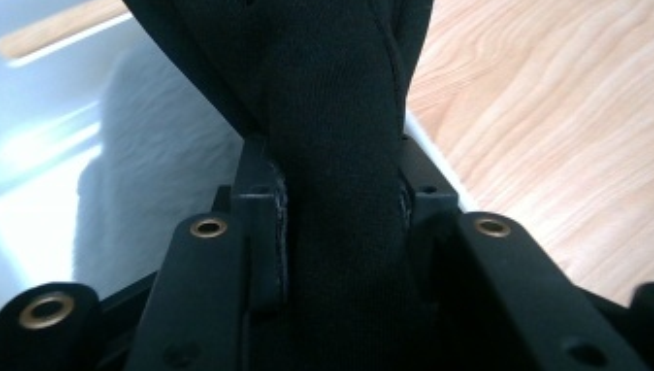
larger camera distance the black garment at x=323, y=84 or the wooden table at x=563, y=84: the wooden table
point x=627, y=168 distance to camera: 0.32 m
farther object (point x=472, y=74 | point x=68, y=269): point x=472, y=74
